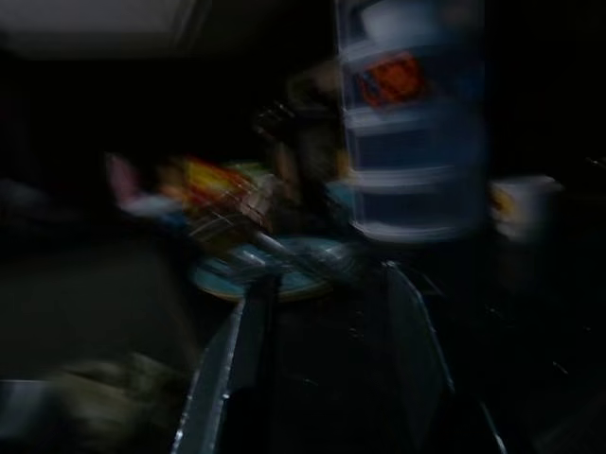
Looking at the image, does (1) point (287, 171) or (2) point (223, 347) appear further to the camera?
(1) point (287, 171)

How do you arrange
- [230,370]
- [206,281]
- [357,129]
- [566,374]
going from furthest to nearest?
[357,129] → [206,281] → [566,374] → [230,370]

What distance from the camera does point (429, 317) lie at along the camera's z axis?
3.18 inches

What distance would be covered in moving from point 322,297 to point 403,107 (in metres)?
0.352

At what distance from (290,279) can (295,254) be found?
101 millimetres

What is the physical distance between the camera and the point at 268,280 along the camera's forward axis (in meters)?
0.095

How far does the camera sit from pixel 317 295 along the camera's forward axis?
457 millimetres

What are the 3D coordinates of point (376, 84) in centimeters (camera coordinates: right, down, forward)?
(11.9, -22.1, 63.3)

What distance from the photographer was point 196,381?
7.1cm

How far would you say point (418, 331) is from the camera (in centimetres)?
8.2

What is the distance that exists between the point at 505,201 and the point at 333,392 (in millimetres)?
450

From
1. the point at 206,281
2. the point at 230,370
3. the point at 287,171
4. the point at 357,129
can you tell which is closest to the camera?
the point at 230,370

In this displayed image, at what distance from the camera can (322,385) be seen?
293 millimetres

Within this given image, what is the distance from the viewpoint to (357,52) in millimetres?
641

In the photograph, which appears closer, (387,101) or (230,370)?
(230,370)

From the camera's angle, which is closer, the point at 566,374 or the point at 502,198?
the point at 566,374

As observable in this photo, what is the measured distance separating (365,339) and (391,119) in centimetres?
40.8

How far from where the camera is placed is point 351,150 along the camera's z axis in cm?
71.5

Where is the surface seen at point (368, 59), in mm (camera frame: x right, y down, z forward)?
(105, -261, 628)

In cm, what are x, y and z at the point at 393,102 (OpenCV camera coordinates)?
(14.6, -19.0, 62.8)

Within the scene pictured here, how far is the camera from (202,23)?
1.147 m

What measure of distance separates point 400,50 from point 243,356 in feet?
2.025

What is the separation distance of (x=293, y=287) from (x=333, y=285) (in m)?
0.050
